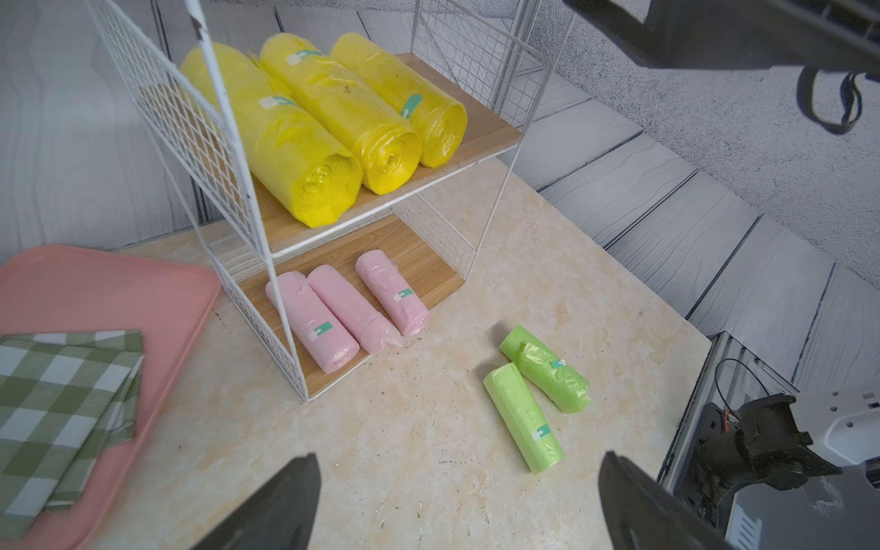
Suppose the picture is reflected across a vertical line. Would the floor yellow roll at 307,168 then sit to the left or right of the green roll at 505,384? Right
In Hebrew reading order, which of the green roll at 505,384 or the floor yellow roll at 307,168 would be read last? The floor yellow roll
